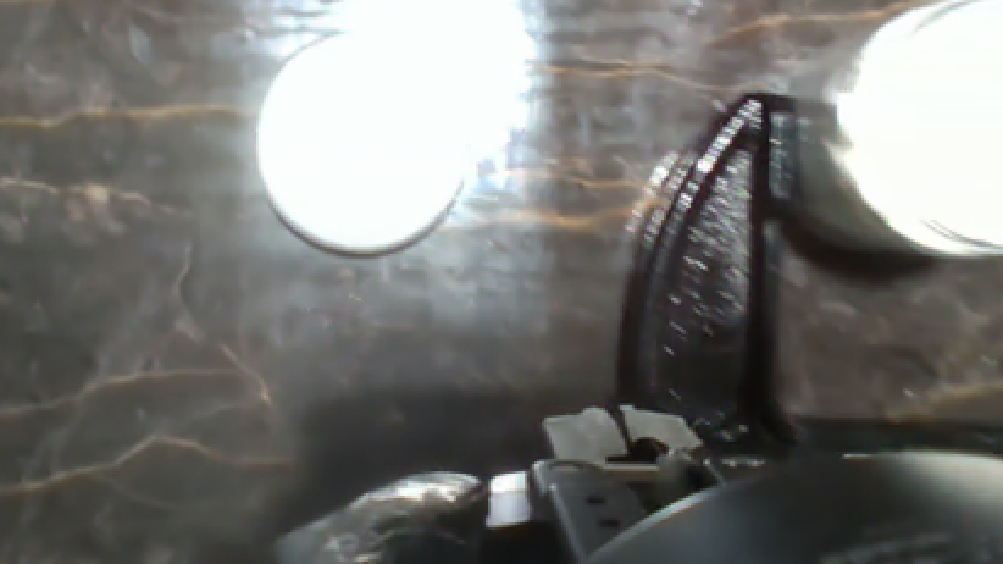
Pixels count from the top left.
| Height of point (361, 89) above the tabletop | 2 centimeters |
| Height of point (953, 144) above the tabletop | 7 centimeters |
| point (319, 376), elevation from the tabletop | 0 centimeters |
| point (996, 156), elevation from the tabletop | 7 centimeters |
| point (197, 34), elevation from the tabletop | 0 centimeters |
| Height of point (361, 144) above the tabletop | 2 centimeters |
